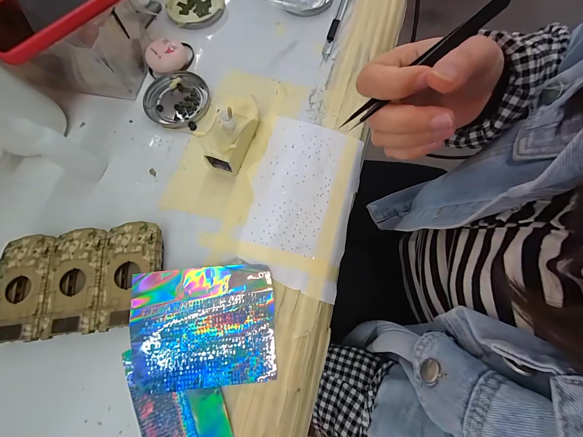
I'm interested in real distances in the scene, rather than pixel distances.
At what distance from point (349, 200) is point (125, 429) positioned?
296 millimetres

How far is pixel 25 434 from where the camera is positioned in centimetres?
23.1

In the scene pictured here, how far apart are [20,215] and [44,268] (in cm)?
12.2

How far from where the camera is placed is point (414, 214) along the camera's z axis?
321 millimetres

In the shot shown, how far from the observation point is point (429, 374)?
0.184 m

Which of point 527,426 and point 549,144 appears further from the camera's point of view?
point 549,144

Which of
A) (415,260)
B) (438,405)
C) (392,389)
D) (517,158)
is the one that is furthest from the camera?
(415,260)

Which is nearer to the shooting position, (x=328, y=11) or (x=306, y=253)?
(x=306, y=253)

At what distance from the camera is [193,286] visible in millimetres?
237

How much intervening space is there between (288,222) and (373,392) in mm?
204

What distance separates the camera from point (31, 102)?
0.908 feet

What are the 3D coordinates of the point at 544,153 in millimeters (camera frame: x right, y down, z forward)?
(184, -47, 186)

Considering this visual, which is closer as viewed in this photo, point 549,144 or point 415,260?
point 549,144

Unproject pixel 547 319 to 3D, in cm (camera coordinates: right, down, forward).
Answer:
(12.9, 5.1, 12.9)

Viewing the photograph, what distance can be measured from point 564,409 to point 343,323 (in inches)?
12.03

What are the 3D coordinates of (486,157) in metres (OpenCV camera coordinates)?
(0.182, -0.057, 0.239)

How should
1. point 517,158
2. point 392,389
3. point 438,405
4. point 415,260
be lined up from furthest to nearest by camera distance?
point 415,260, point 392,389, point 517,158, point 438,405

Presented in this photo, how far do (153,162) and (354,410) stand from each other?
1.173 ft

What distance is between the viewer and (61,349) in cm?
25.5

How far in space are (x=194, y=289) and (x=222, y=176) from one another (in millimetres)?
125

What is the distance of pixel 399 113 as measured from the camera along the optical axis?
0.161m

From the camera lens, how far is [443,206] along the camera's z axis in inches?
10.72

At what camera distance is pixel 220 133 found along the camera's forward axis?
267 millimetres
